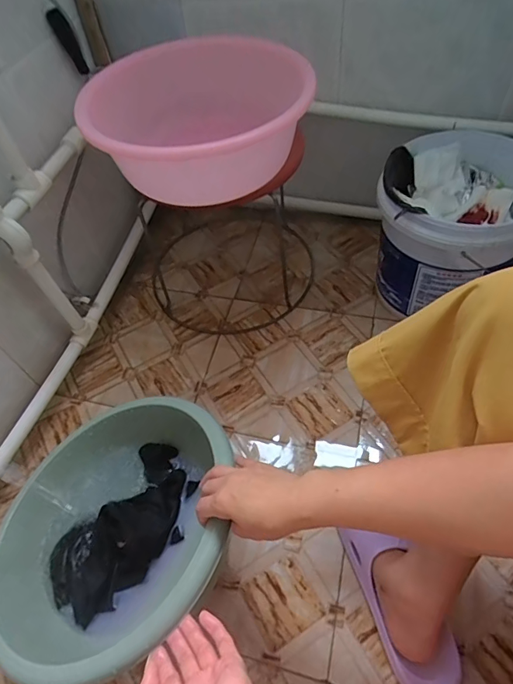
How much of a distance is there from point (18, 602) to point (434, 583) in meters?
0.49

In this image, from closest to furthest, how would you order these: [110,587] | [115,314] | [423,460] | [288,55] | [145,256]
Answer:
1. [423,460]
2. [110,587]
3. [288,55]
4. [115,314]
5. [145,256]

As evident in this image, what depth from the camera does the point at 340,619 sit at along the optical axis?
1.877 ft

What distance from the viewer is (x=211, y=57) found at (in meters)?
0.70

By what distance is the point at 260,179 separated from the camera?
640 millimetres

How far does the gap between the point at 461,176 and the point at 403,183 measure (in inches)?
4.54

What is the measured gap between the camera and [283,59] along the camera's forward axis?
63.7 centimetres

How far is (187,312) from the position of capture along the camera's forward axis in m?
0.91

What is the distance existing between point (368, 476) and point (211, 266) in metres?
0.70

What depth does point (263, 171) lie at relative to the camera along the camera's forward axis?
63.3 centimetres

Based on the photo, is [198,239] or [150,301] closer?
[150,301]

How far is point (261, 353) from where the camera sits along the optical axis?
0.83m

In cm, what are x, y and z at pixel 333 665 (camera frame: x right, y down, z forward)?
(9.8, 41.2, 54.4)

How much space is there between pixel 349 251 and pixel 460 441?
0.66 meters

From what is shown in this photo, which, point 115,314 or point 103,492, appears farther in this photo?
point 115,314

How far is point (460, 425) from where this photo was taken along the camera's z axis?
36.6cm

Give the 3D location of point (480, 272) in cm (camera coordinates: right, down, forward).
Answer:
(35.8, -11.1, 68.3)

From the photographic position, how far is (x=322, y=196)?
3.140 ft

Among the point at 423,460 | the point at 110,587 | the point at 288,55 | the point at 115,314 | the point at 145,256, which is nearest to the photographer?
the point at 423,460

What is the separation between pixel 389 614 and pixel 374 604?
0.160 ft

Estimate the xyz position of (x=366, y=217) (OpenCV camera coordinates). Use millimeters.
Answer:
(253, -287, 981)

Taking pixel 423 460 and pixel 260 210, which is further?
pixel 260 210

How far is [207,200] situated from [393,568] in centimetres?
54.5
